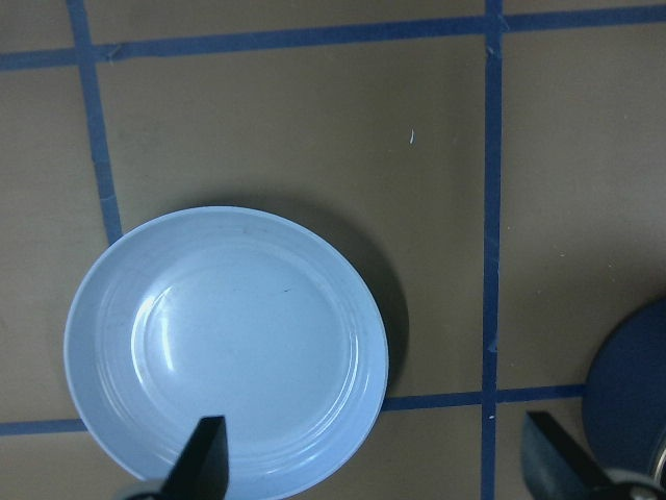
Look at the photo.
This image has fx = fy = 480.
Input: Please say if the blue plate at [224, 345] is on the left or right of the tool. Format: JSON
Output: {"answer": "left"}
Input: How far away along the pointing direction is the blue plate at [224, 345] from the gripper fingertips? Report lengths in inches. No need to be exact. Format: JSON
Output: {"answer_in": 6}
